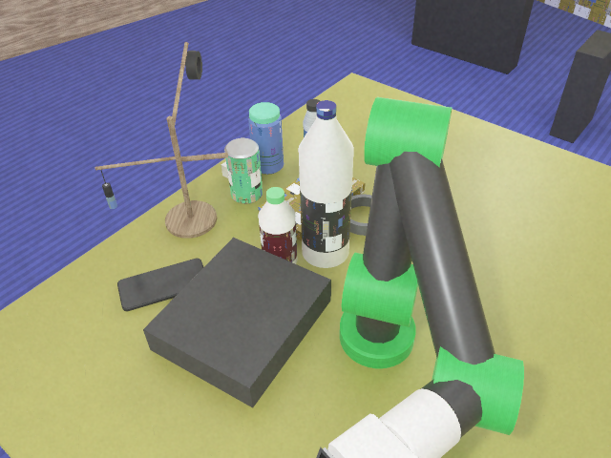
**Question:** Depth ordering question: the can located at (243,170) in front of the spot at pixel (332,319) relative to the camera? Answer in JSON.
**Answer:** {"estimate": false}

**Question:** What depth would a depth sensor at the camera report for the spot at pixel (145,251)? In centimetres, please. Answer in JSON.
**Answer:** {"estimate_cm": 108}

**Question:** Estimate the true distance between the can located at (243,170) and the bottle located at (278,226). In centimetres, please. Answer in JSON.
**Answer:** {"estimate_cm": 20}

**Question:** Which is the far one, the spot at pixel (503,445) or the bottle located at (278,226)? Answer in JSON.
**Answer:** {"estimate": "bottle located at (278,226)"}

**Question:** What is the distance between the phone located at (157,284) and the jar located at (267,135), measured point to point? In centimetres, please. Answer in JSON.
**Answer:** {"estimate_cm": 38}

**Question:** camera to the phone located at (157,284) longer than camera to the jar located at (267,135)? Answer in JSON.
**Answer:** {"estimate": false}

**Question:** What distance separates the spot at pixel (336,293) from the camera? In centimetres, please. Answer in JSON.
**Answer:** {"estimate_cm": 100}

